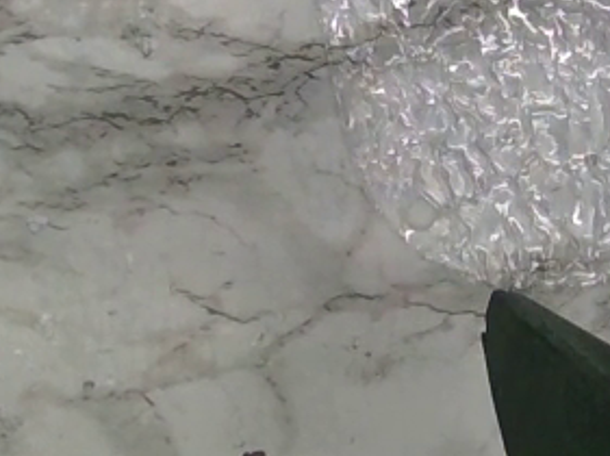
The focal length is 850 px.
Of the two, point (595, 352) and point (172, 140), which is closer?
point (595, 352)

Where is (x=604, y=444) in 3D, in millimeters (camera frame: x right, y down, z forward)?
(34, 25, 100)

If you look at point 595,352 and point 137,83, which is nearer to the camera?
point 595,352

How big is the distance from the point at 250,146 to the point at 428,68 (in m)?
0.059

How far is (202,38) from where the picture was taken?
26.1 cm

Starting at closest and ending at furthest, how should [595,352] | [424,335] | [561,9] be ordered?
[595,352]
[561,9]
[424,335]

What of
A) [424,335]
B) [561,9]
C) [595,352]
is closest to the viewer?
[595,352]

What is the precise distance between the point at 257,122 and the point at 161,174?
0.115ft

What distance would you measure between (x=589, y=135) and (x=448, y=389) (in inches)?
3.53

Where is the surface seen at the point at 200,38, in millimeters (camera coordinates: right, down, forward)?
(-32, -59, 261)

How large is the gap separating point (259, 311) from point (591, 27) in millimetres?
133

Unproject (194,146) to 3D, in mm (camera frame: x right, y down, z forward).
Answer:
(-35, -26, 267)

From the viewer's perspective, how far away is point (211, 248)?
10.73 inches

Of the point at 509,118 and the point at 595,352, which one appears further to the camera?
the point at 509,118

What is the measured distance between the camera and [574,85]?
255 mm

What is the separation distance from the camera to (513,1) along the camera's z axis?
0.826 feet

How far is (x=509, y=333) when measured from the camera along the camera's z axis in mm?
137

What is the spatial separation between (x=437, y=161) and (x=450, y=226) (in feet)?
0.067

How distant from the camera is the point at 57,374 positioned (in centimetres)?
28.5

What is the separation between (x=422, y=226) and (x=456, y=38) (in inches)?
2.29

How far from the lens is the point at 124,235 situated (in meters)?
0.274

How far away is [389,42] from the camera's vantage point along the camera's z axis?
257 mm

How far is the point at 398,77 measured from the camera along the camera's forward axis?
25.8 centimetres
